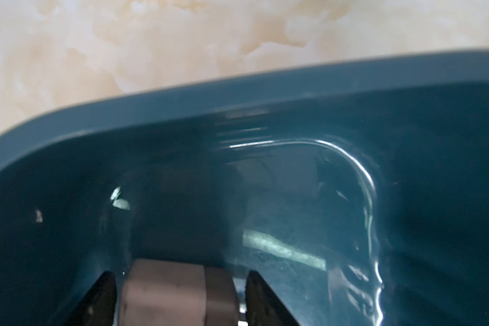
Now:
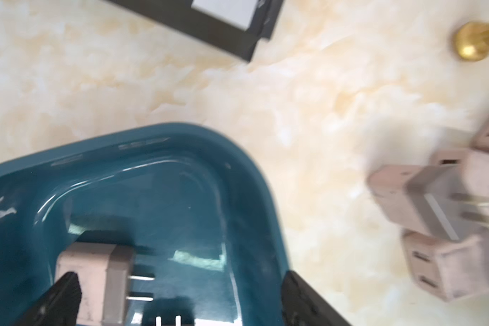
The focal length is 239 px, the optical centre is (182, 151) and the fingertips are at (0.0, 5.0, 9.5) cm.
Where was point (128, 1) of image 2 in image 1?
out of view
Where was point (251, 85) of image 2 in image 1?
[424, 15]
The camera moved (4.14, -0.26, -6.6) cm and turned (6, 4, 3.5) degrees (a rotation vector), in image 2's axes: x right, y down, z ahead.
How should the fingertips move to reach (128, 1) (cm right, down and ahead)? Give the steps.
Same point in image 1: out of view, so can't triangulate
Depth by eye ≈ 16.6 cm
Right of the camera ≈ -3.8 cm
Down from the camera ≈ -9.7 cm
Offset = (right, down, depth) − fingertips = (-3.8, -9.7, 16.6) − (0.0, 5.0, 9.5) = (-3.8, -14.7, 7.1) cm
Would closing now pinch that exact spot? no
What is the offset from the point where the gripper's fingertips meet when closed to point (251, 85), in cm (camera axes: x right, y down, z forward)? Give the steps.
Same point in image 1: (424, 15)
Lens distortion: small
Corrected for the turn = (424, 15) rotated by (-6, -4, -3.5) degrees = (374, 41)
Parallax in x = 374 − 251 = 123 px
Pixels from centre = 374 − 182 = 192 px
Depth = (focal length × move right − pixels from centre × move ahead) / parallax = (239 × 4.14 − 192 × (-6.6)) / 123 = (989.46 − (-1267.2)) / 123 = 2256.66 / 123 = 18.3 cm
Right of the camera ≈ 5.3 cm
Down from the camera ≈ -4.8 cm
Offset = (right, down, depth) − fingertips = (5.3, -4.8, 18.3) − (0.0, 5.0, 9.5) = (5.3, -9.8, 8.8) cm
Would closing now pinch that exact spot? no
